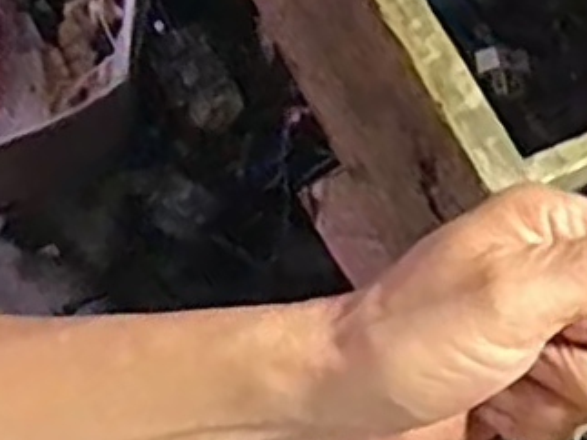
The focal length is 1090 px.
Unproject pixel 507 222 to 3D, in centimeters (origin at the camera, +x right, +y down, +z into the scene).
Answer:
(6.3, 0.1, 33.0)

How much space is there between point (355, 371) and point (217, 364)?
0.046m

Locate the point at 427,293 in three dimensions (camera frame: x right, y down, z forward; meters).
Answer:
(0.039, 0.021, 0.324)

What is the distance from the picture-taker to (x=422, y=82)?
421 mm

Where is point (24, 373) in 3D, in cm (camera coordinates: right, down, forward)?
(-8.8, 5.0, 35.1)

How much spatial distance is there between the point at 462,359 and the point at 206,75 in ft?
2.667

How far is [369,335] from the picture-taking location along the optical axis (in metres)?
0.327

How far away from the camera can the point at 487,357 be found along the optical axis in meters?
0.318

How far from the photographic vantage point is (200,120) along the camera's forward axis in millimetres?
1108

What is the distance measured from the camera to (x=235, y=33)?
1085 mm

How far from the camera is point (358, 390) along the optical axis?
329 millimetres

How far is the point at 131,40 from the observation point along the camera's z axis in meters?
1.088

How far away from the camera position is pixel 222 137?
3.648ft

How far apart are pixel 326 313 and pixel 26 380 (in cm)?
10.0

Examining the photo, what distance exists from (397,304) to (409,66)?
130 millimetres

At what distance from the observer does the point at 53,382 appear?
1.158ft
